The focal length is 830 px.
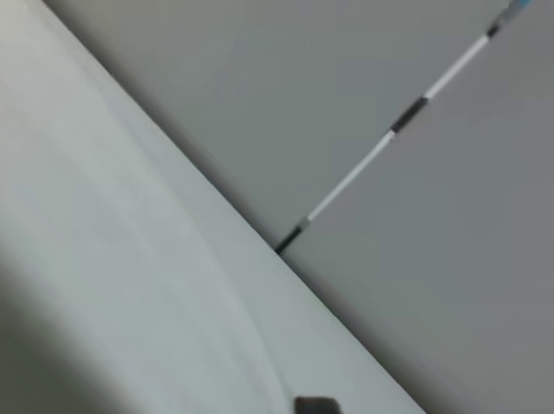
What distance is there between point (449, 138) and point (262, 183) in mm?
204

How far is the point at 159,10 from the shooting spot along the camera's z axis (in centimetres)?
81.7

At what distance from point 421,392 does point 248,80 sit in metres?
0.357

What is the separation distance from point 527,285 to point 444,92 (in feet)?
0.603

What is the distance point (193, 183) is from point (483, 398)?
0.352 m

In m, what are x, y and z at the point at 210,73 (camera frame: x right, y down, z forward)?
(-0.065, -0.130, 0.815)

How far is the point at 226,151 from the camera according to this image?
84.4cm

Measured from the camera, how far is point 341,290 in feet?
2.761

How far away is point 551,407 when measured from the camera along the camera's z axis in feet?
2.531

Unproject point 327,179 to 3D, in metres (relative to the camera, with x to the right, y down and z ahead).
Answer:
(0.048, -0.026, 0.795)

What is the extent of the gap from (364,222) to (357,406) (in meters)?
0.174

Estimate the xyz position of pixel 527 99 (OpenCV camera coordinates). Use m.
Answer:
(0.195, -0.083, 0.671)

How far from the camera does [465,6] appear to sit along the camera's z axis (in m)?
0.667

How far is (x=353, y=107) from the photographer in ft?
2.462

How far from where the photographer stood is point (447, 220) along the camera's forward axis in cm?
74.8

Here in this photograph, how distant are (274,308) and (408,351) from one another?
0.480 ft

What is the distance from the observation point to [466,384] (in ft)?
2.654

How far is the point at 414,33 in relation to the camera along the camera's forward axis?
2.284 ft
